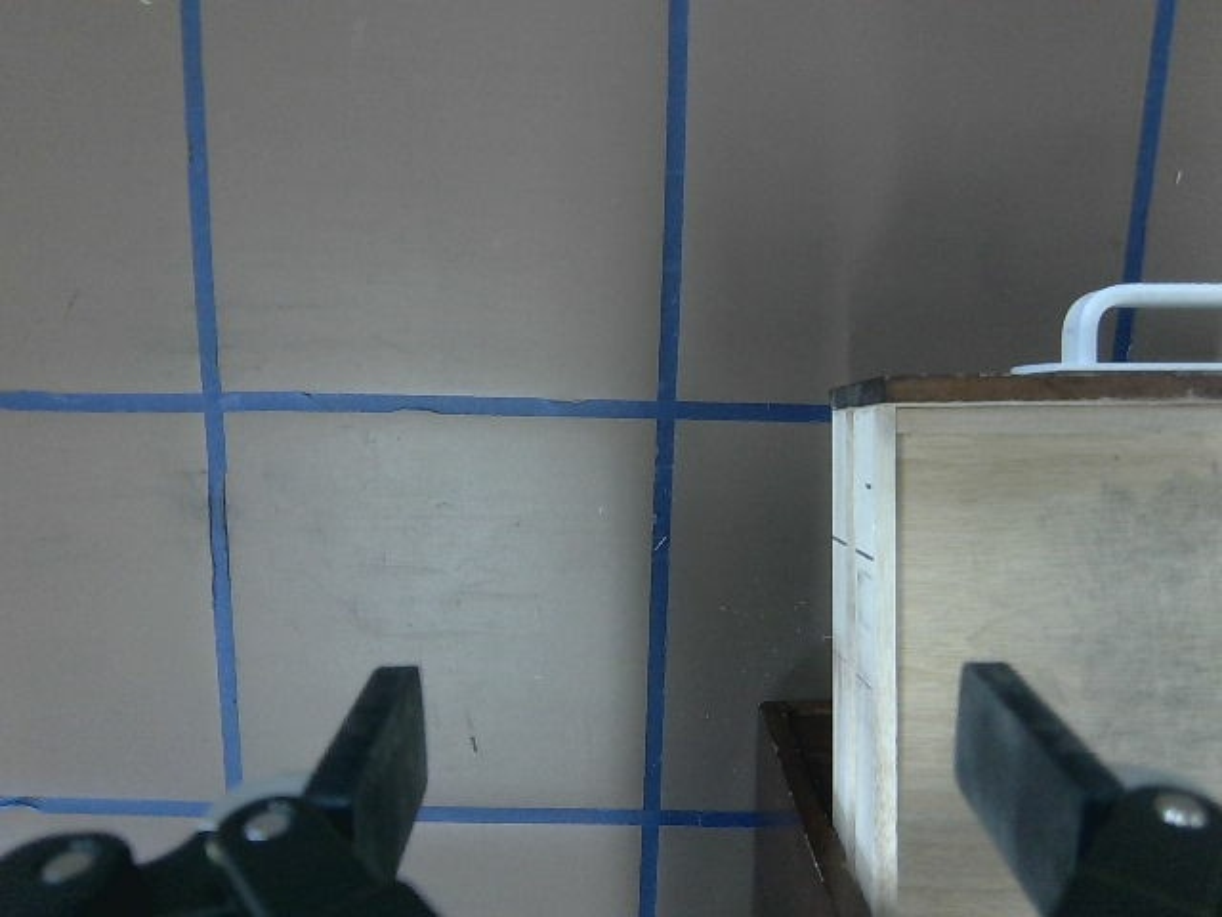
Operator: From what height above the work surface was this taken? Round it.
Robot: Around 19in.
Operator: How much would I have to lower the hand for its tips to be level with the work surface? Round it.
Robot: Around 13in.
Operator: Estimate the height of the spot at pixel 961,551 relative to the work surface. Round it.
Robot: Around 4in.
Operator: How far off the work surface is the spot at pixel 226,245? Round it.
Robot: Around 0in.
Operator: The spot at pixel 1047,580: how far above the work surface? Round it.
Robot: Around 4in.
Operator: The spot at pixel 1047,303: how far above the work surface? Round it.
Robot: Around 0in.
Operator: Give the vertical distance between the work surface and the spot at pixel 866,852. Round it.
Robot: Around 6in.
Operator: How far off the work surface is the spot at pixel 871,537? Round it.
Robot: Around 6in.
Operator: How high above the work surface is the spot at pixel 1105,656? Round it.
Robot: Around 5in.
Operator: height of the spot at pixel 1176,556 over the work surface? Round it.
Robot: Around 4in.
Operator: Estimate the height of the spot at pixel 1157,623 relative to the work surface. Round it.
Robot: Around 5in.
